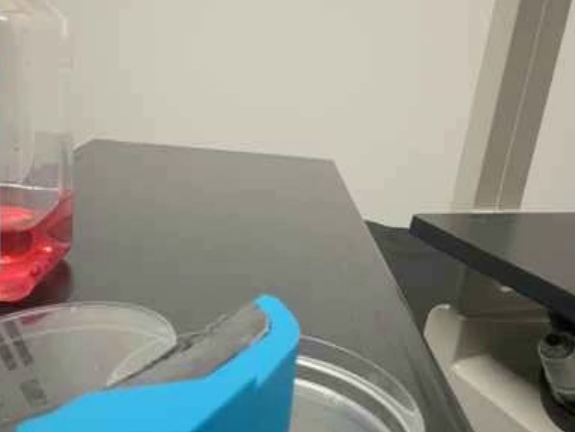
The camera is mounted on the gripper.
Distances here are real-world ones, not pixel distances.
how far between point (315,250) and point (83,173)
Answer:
approx. 22.4 cm
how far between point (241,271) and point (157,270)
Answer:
approx. 4.4 cm
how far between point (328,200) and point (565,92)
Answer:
approx. 74.3 cm
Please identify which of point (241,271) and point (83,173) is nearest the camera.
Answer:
point (241,271)
